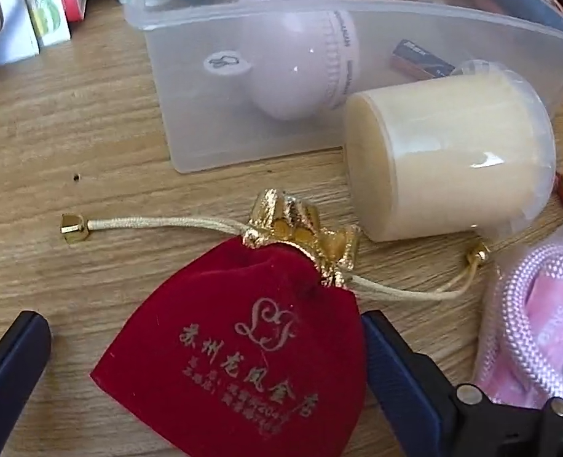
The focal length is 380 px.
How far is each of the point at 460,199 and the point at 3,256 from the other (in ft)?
0.548

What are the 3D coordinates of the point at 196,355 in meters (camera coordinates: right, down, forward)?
(-0.023, 0.037, 0.102)

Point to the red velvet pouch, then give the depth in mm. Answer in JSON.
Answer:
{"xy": [244, 378], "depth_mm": 99}

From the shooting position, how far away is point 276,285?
0.347ft

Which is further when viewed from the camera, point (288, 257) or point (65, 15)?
point (65, 15)

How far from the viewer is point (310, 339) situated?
0.337 feet

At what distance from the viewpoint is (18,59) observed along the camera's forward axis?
0.193 m

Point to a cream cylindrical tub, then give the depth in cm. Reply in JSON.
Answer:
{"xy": [447, 163], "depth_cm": 10.7}

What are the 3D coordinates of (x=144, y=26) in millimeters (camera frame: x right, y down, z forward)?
(-36, -56, 88)

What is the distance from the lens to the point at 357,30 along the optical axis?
0.379ft

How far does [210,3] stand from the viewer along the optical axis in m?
0.242

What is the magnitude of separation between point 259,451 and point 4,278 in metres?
0.110

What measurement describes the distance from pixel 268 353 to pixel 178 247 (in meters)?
0.055

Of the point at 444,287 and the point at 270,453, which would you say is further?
the point at 444,287

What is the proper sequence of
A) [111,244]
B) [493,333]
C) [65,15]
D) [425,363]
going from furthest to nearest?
[65,15] → [111,244] → [493,333] → [425,363]

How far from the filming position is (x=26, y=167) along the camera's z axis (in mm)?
144

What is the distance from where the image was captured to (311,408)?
97 millimetres

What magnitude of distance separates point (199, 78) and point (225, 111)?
0.063 ft

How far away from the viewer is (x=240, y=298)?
10.6 centimetres

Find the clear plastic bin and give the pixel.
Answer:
(201, 132)
